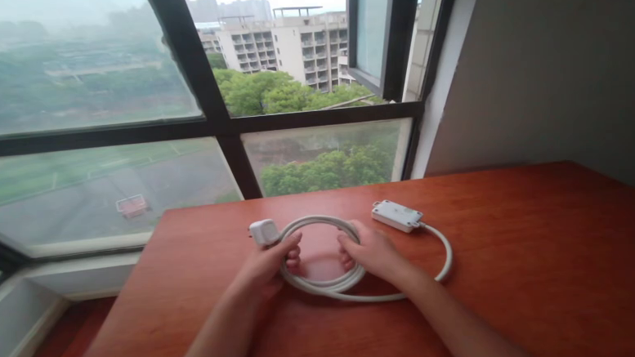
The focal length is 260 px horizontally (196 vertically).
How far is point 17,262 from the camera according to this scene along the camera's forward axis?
1.060 metres

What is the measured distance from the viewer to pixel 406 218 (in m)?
0.481

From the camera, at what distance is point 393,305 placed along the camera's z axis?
0.366m

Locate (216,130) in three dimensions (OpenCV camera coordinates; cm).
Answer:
(-24.8, -15.8, 63.4)

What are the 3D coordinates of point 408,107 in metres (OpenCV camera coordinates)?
(0.240, -0.249, 0.681)

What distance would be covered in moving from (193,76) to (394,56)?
0.469 metres

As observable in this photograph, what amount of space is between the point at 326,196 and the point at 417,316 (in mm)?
350

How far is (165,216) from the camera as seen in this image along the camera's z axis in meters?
0.563

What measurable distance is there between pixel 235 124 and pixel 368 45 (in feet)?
1.959

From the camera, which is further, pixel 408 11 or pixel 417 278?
pixel 408 11

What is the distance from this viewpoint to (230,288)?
0.326m

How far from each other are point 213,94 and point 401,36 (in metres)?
0.468

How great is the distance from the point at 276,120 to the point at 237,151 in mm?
168

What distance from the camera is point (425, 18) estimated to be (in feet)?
2.169

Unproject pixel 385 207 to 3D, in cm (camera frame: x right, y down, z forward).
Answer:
(13.3, 7.4, 50.9)

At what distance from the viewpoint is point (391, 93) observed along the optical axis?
0.697 metres

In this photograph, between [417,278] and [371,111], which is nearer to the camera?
[417,278]

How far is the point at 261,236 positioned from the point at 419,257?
10.20 inches

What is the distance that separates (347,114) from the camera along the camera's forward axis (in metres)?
0.659

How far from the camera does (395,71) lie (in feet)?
2.128
